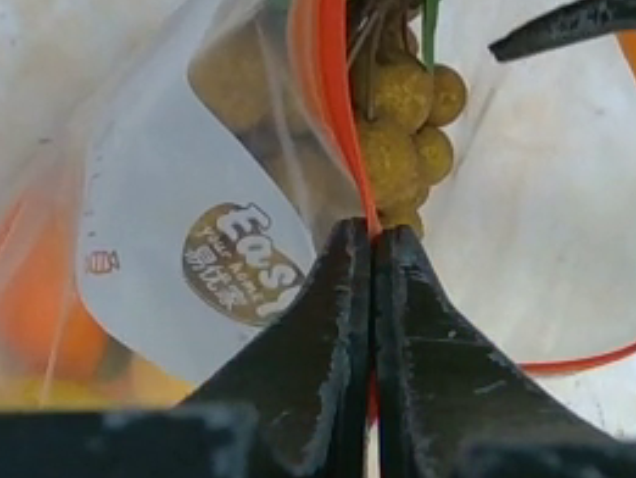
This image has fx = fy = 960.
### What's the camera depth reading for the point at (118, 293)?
19 cm

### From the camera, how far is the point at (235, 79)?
18 cm

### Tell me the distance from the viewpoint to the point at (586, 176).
43 cm

